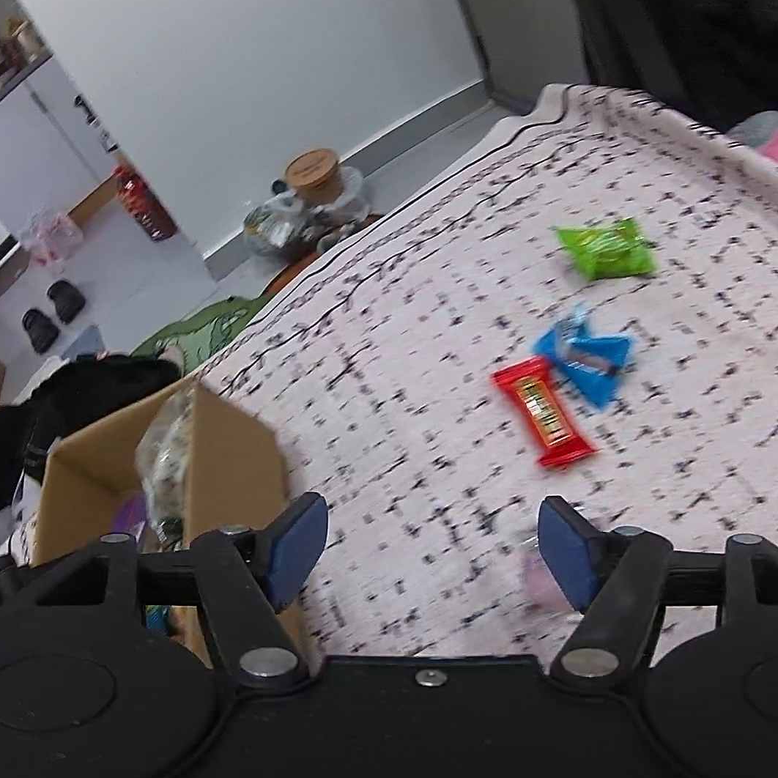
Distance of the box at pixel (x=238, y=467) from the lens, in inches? 11.3 inches.
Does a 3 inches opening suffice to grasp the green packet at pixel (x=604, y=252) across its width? Yes.
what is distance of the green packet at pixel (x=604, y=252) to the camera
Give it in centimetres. 32.2 centimetres.
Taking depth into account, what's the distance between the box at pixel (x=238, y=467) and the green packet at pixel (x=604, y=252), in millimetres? 251 millimetres.
